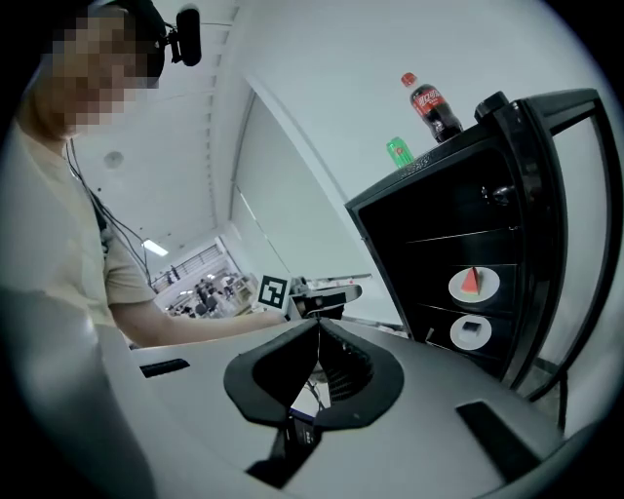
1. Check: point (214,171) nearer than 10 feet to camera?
Yes
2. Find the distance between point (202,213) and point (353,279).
The distance is about 12.2 feet.
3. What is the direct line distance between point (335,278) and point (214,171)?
My estimate is 8.4 feet.
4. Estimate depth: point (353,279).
That's 4.8 feet.
